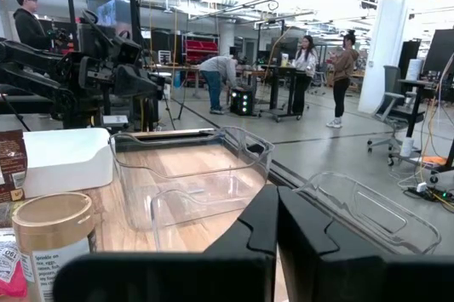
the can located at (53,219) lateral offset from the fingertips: 18.1 cm to the left
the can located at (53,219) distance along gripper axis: 10.4 cm
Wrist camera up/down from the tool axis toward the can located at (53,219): down
